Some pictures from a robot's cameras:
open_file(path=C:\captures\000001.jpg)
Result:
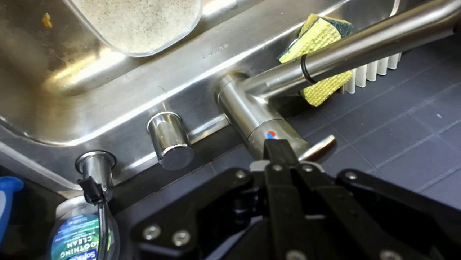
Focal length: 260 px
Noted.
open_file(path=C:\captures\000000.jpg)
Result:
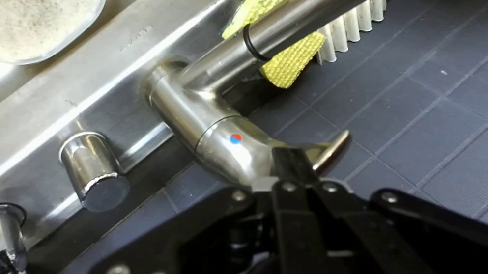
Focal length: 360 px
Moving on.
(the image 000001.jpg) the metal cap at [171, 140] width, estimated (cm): 4
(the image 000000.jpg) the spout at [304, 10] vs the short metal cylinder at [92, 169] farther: short metal cylinder
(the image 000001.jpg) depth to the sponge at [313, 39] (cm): 30
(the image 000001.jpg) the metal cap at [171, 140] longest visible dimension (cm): 8
